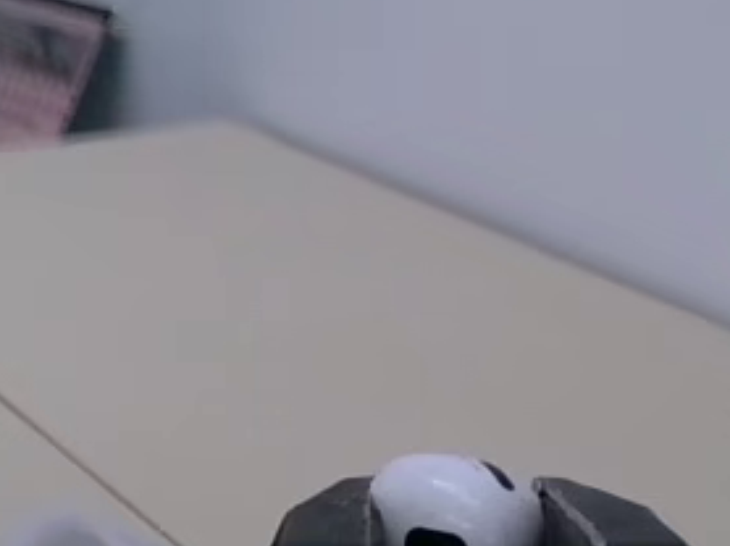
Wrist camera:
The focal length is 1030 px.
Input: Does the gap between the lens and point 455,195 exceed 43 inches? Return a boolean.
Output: False
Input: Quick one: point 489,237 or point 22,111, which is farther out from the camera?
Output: Point 22,111
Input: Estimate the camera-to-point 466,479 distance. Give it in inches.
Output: 3.7 inches
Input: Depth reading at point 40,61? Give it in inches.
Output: 39.9 inches
